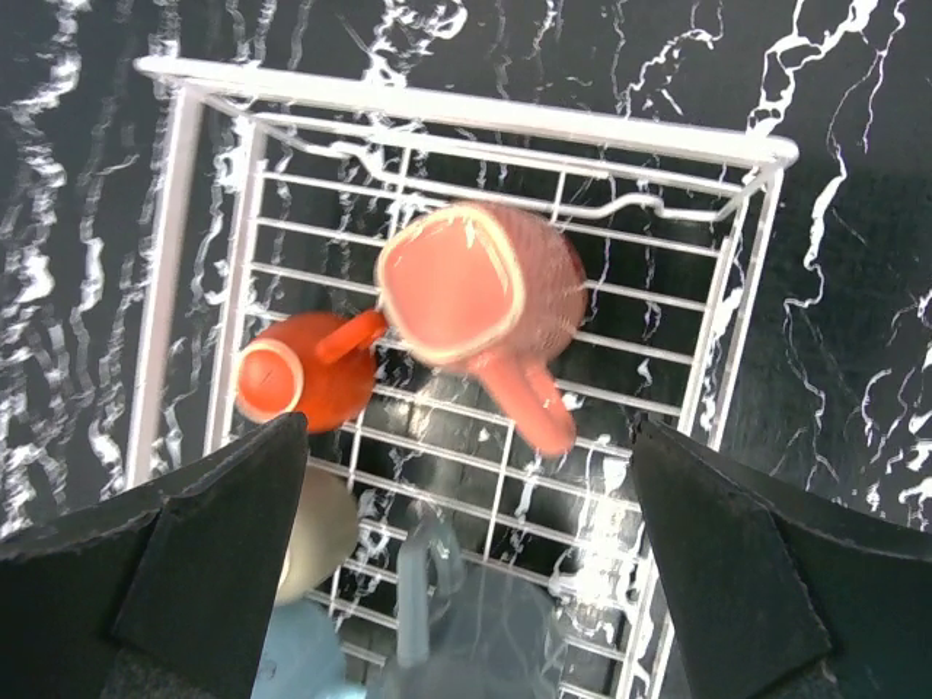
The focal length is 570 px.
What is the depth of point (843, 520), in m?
0.08
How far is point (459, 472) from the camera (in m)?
0.35
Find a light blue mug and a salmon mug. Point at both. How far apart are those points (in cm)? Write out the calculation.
Light blue mug: at (302, 666), depth ≈ 28.7 cm
Salmon mug: at (309, 364), depth ≈ 26.6 cm
Offset in the image plane ≈ 15.4 cm
Depth offset = 28.7 - 26.6 = 2.1 cm
Straight-line distance = sqrt(offset in the image plane^2 + depth offset^2) = sqrt(15.4^2 + 2.1^2) = 15.5 cm
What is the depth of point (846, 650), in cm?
6.4
